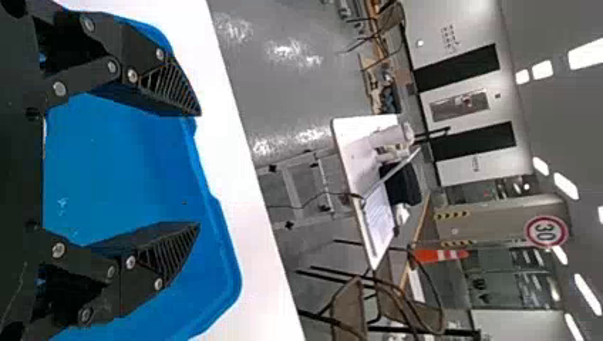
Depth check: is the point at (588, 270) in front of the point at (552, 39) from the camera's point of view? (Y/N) N
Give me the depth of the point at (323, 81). 313 cm
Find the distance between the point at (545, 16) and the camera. 484 cm
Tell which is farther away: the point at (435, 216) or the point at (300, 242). the point at (435, 216)
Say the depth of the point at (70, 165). 32 cm
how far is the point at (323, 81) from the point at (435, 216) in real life 528 cm
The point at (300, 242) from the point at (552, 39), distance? 542 cm
